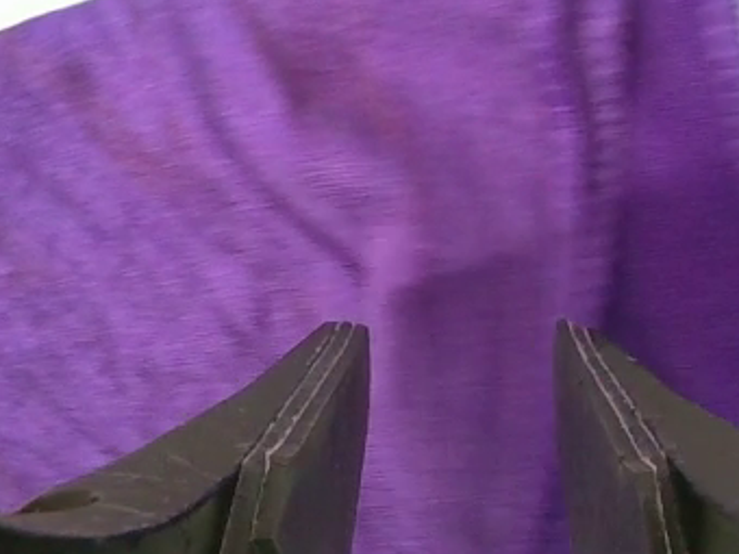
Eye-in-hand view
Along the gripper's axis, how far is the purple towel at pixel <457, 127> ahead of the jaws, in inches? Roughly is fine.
Only counting the approach direction, the purple towel at pixel <457, 127> is forward of the fingertip plane by 2 inches.
